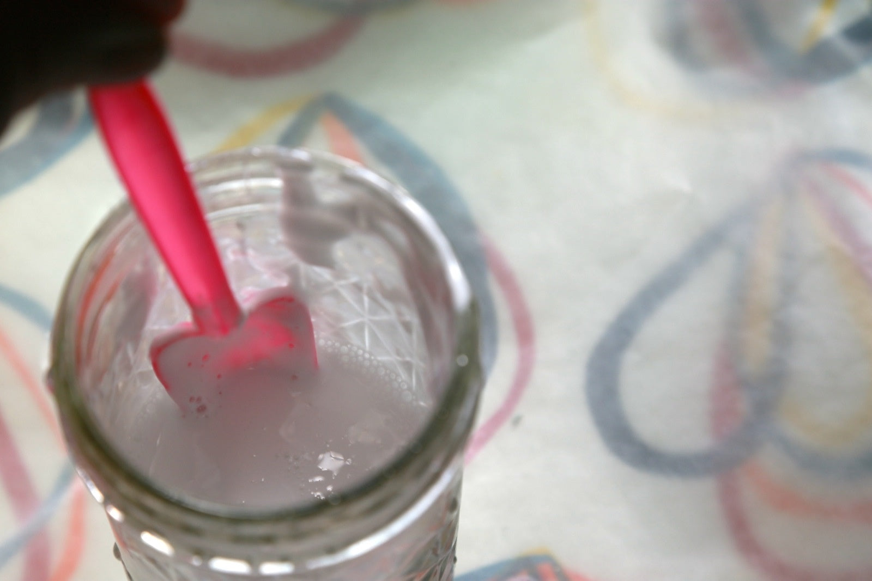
The distance of point <28, 81> from the pink silicone spatula at <196, 264> is about 2 in.
The spatula head is at a depth of 10 in.
The distance between the lens and the jar rim is 9 in.
The range from the camera to the pink silicone spatula is 10 in.
Out of point <28, 81> and point <576, 316>, closest to the camera is point <28, 81>.
